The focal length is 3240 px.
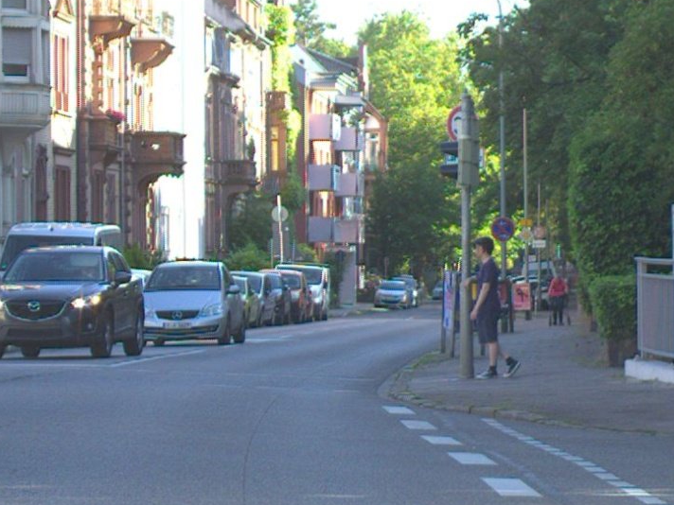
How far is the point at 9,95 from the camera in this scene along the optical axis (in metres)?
78.8

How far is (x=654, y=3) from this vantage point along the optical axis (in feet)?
179

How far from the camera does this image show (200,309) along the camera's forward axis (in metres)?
59.3

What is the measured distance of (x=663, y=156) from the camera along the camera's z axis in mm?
43844

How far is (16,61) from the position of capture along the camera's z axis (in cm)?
7951

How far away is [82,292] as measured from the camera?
153 ft
